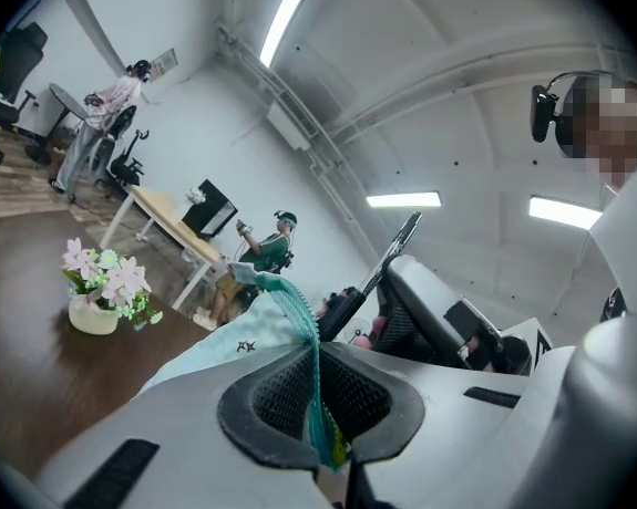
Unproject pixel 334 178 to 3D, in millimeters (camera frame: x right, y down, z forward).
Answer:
(343, -1652, 3486)

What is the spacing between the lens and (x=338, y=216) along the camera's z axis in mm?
3926

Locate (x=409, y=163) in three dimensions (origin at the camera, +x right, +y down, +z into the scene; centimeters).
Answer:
(151.3, -152.9, 243.9)

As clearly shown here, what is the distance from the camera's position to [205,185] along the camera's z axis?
1.429 m

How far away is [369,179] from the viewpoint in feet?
11.091

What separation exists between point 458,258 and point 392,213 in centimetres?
184.6

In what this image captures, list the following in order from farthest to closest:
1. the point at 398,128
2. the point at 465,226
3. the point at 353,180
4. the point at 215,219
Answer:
the point at 353,180, the point at 465,226, the point at 398,128, the point at 215,219

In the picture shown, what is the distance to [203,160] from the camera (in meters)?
2.399

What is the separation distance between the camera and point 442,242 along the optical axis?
10.722 ft

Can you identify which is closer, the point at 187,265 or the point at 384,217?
the point at 187,265

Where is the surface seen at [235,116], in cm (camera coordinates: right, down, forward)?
(-151.3, -259.7, 243.3)

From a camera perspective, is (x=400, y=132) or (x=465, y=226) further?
(x=465, y=226)

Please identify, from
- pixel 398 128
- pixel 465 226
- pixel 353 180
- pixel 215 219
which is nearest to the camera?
pixel 215 219

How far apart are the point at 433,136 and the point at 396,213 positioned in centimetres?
206.0

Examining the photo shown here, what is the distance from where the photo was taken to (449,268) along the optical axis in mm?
3640

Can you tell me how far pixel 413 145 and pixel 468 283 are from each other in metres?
3.597

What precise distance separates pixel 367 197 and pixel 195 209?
7.977 ft

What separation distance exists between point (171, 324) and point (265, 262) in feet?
4.331

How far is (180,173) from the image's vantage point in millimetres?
2256

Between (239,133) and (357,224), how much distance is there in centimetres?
293.7

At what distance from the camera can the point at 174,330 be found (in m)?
0.414

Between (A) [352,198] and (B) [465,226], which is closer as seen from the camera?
(B) [465,226]

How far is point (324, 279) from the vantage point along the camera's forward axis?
410.9 cm
